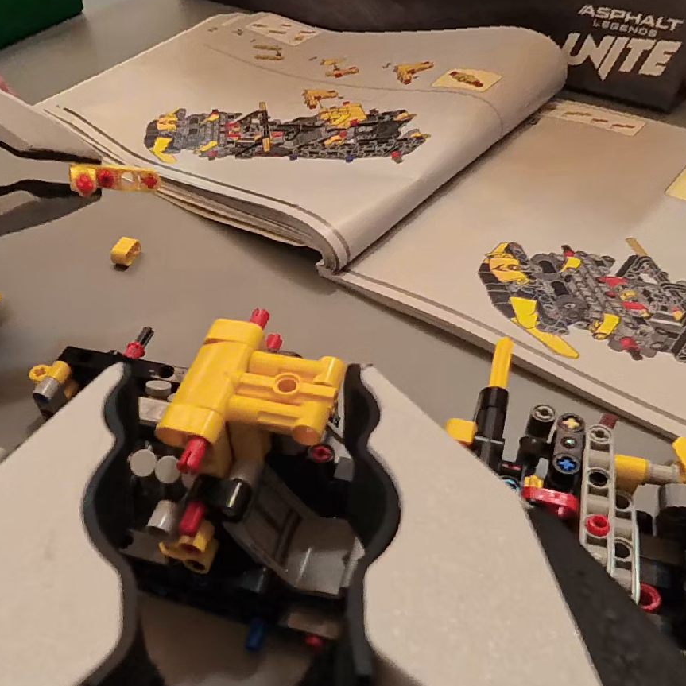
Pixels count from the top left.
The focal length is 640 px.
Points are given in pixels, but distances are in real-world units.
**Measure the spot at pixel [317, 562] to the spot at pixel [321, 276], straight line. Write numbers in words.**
one hundred fifty millimetres

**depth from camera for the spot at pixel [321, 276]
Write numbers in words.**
two hundred ninety-one millimetres

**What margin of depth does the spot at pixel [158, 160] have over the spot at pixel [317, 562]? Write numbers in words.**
one hundred eighty-eight millimetres

